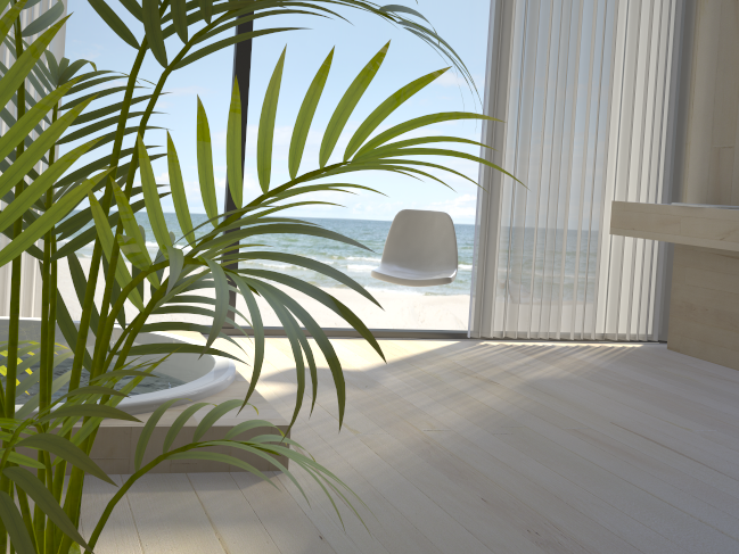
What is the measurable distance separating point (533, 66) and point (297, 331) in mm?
4498

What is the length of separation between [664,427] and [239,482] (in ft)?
5.61

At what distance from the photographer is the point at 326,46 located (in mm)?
15106

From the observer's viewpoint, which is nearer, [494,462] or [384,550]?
[384,550]

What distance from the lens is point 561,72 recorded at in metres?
5.23

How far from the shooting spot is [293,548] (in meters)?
2.22

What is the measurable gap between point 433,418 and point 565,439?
0.45 m

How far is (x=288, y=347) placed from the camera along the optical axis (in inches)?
185

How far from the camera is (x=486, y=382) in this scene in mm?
4224

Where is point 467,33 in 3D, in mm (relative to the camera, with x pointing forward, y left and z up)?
(15278, -1498, 3727)

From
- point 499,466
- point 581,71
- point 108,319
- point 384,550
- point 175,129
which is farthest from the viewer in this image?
point 175,129

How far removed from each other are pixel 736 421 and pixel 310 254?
11.8m

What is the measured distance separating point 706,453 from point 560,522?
3.30 feet

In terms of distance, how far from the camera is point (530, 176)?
5.26 m

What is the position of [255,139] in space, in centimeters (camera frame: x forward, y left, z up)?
(1508, 172, 208)

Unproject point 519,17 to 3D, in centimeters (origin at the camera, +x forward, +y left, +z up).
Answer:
(512, -77, 133)

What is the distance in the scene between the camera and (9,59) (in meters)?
4.37

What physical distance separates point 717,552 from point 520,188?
302 centimetres

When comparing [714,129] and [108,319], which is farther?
[714,129]

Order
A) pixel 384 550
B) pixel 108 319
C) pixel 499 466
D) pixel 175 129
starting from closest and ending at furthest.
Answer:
pixel 108 319 → pixel 384 550 → pixel 499 466 → pixel 175 129

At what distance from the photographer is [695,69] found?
5.53 m

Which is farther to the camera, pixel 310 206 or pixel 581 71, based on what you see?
pixel 310 206

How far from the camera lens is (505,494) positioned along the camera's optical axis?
2.73 metres
